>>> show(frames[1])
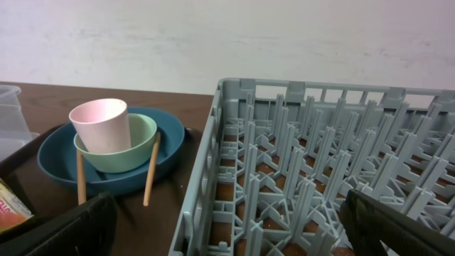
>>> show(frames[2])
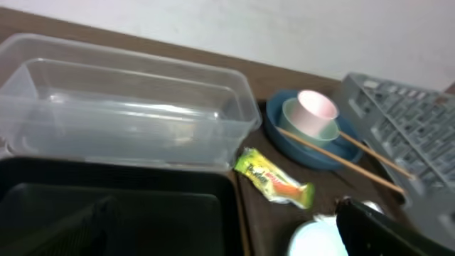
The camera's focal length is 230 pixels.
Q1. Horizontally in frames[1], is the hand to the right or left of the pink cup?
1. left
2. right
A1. 2

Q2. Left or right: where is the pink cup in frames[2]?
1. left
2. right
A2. 2

